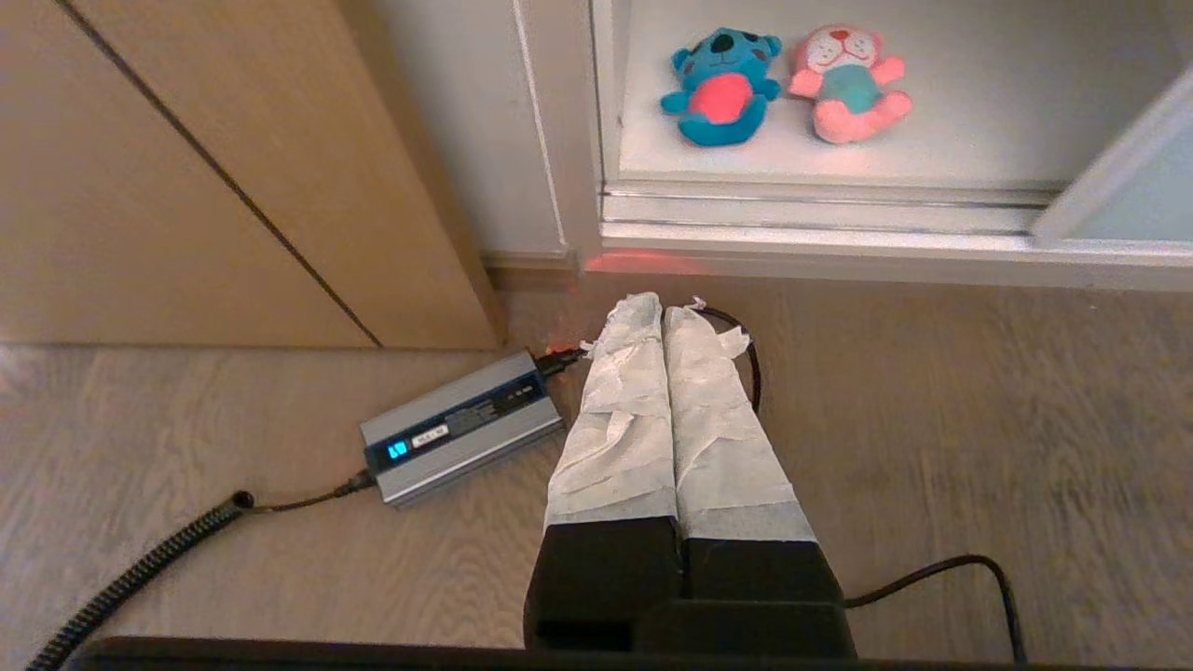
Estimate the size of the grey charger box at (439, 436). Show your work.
Real size ≈ 22.2 cm
Endpoints: (370, 469), (546, 388)
Size in pixels = √((546 - 370)² + (469 - 388)²) = 194 px
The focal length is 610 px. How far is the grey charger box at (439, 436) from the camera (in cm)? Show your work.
Distance = focal length · real size / size in pixels = 610 · 22.2 / 194 = 69.8 cm
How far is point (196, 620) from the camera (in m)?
0.698
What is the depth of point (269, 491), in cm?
75.4
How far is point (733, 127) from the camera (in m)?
0.784
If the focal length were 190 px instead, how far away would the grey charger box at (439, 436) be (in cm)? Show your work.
Distance = focal length · real size / size in pixels = 190 · 22.2 / 194 = 21.7 cm
